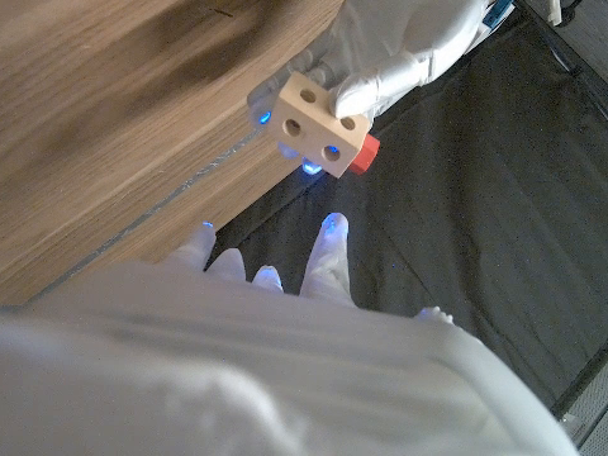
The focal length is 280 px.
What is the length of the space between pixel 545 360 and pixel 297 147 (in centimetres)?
85.2

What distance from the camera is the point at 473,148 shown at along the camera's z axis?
32.15 inches

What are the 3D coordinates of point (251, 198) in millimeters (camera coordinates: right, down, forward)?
(-123, -63, 653)

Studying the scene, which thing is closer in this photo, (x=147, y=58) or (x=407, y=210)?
(x=147, y=58)

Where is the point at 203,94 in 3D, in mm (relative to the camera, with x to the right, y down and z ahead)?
(-109, -132, 303)

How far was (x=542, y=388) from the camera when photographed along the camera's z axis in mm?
687

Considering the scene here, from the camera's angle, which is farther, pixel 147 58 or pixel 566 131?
pixel 566 131

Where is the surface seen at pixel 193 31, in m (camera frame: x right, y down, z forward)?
(-0.095, -0.155, 0.241)

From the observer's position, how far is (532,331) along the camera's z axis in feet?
2.35

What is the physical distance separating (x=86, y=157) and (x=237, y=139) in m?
0.20

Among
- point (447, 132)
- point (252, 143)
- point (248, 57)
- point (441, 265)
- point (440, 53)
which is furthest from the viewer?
point (447, 132)

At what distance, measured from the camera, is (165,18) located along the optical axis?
21.7 cm

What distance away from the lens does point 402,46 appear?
198mm

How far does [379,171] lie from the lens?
0.76 metres

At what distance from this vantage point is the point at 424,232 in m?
0.74

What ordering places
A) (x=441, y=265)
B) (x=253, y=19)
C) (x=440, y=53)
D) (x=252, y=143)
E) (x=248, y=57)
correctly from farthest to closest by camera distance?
(x=441, y=265), (x=252, y=143), (x=248, y=57), (x=253, y=19), (x=440, y=53)

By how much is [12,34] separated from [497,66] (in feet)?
3.63

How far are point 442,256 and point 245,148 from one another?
1.820ft

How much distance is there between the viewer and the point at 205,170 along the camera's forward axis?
42.1cm

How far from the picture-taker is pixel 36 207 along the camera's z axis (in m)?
0.26

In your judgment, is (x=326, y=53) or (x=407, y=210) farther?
(x=407, y=210)

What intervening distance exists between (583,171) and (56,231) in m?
1.21

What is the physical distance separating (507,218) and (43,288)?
98.9 cm
